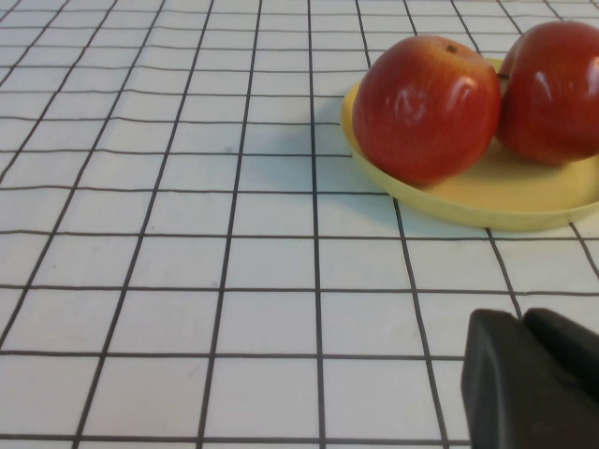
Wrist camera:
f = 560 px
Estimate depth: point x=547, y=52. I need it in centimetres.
Estimated at 31.2 centimetres.
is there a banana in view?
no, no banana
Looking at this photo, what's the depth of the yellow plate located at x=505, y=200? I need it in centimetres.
Roughly 33.4 centimetres.
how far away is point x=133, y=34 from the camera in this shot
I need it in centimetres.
I'd say 51.5 centimetres.
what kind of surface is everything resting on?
a white surface with dark grid lines
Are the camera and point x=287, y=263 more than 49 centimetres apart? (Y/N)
N
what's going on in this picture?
two red apple-like fruits sit on a yellow plate on a white surface with a dark grid, with part of a dark gripper in the lower right corner.
